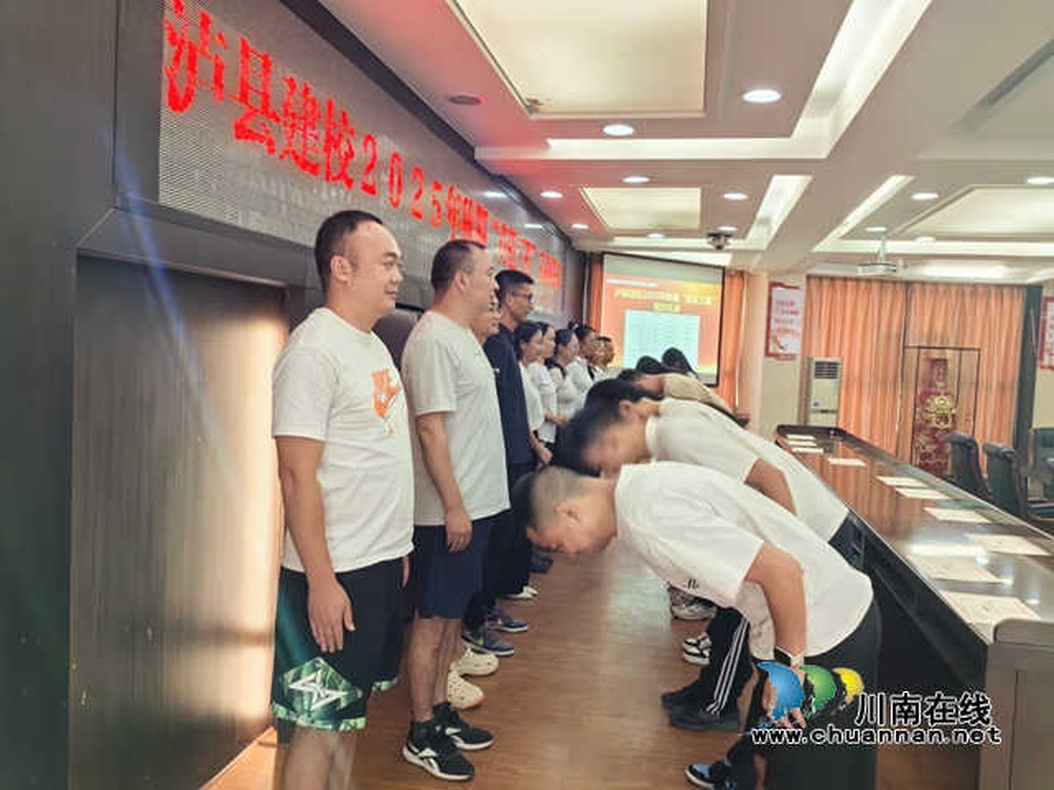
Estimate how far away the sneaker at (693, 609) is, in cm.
447.6
